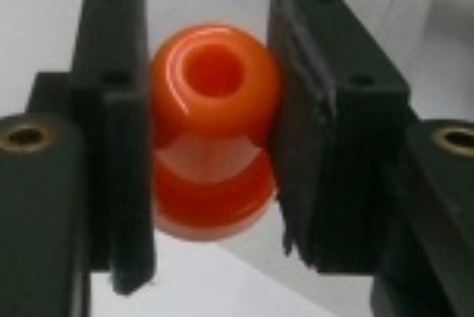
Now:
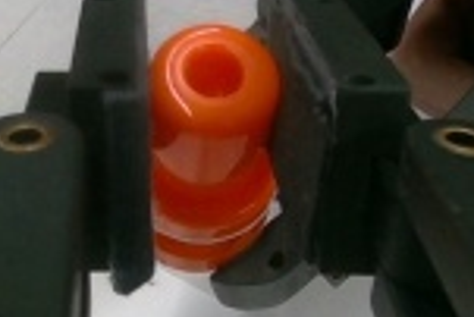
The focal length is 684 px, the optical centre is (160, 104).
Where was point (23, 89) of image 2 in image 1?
hidden
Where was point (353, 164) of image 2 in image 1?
on the gripper
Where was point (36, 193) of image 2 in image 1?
on the gripper
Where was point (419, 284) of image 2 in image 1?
on the gripper
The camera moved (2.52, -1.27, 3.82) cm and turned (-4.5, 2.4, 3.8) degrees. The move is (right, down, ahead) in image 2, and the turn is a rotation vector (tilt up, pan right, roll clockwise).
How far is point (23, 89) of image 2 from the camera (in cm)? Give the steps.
Match in image 1: hidden, so can't triangulate
Estimated depth ≈ 24.0 cm
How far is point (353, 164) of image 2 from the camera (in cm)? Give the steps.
Match in image 1: it moves with the camera, so can't triangulate
Estimated depth ≈ 8.3 cm
